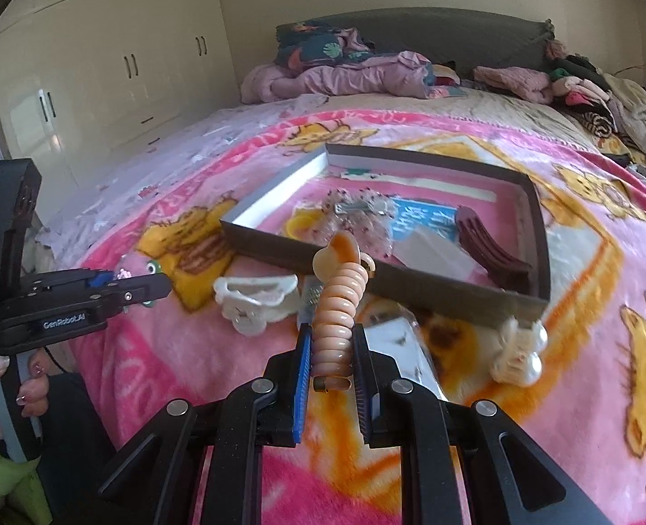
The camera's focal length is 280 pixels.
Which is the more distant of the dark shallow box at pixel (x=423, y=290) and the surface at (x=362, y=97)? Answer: surface at (x=362, y=97)
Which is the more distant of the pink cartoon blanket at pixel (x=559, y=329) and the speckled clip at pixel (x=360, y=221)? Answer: speckled clip
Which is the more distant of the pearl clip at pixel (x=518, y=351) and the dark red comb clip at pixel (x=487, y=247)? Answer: dark red comb clip
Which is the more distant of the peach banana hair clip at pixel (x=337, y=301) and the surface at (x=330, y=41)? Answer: surface at (x=330, y=41)
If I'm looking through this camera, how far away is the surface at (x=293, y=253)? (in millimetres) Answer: 235
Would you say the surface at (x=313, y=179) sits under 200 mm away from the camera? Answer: No
